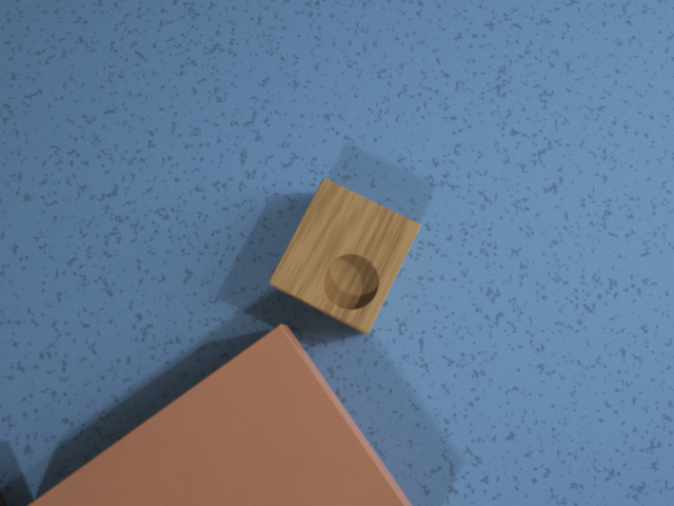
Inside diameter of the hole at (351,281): 33 millimetres
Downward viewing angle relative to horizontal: 81°
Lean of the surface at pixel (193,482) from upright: 90°
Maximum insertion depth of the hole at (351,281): 9 millimetres
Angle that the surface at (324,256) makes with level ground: 1°
